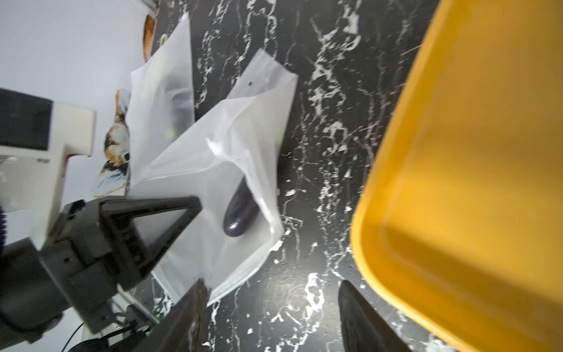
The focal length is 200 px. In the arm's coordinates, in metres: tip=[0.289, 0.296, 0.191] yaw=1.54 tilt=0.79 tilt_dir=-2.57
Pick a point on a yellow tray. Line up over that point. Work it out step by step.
Yellow tray: pixel (458, 221)
Going straight down, the gripper lands at: (344, 242)
Offset right in the picture ≈ 0.109 m
Offset up in the picture ≈ 0.026 m
Picture right, in the arm's axes = (cos(yaw), sin(yaw)) = (cos(1.54), sin(1.54)) = (0.031, 1.000)
Picture up, in the arm's axes = (-sin(yaw), cos(yaw)) = (-1.000, 0.031)
Move = offset right · picture right + offset up · picture up = 0.109 · (0.031, 1.000) + 0.026 · (-1.000, 0.031) = (-0.023, 0.110) m
New position = tip + move = (0.289, 0.296) + (-0.023, 0.110) = (0.266, 0.406) m
Length of the move = √((-0.023)² + 0.110²) = 0.112 m
Lined up to begin with (within 0.02 m)? 0.112 ≥ 0.02, so no
